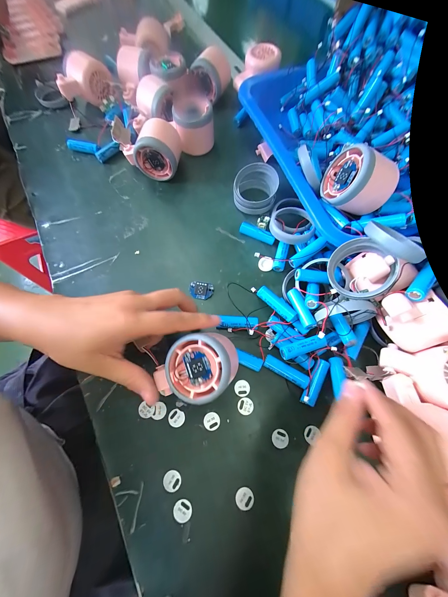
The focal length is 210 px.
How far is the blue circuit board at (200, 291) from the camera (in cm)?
25.8
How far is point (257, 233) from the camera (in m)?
0.272
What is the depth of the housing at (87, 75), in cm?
33.6
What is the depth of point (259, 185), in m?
0.276
